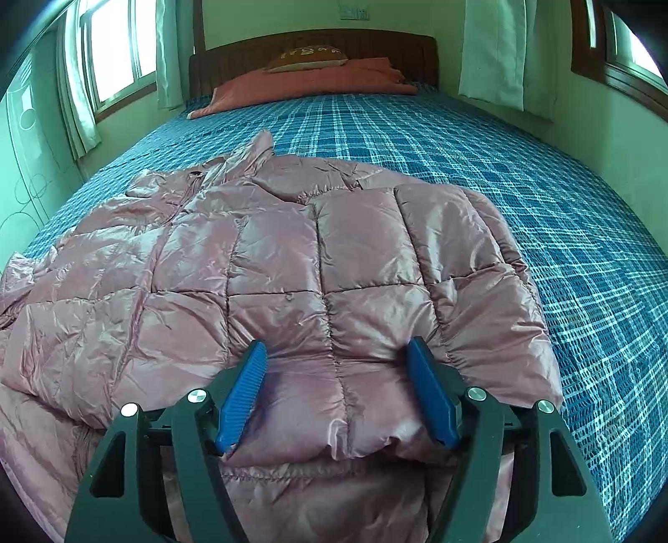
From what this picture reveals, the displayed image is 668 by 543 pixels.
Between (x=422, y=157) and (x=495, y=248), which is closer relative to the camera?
(x=495, y=248)

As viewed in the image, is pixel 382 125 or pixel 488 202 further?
pixel 382 125

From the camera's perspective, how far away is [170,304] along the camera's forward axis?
119mm

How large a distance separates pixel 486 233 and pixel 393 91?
3.383ft

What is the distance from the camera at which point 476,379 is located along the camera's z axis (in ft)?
0.309

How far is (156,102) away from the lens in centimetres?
114.1

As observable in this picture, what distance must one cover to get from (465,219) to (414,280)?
0.199ft

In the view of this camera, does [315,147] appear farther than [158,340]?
Yes

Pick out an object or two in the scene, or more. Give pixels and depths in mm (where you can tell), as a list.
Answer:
- bed [480,138]: 392 mm
- reddish pillow [317,82]: 837 mm
- wooden headboard [376,46]

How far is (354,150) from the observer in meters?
0.304

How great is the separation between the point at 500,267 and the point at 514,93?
58.9cm

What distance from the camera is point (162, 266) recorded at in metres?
0.138

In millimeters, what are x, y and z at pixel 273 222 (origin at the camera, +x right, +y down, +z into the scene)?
(-43, -36, 163)

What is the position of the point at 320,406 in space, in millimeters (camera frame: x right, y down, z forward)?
(-7, 51, 94)

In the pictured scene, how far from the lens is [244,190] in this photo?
0.675 feet

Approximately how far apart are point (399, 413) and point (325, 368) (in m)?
0.038

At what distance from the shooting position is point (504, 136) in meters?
0.435

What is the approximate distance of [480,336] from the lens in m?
0.105
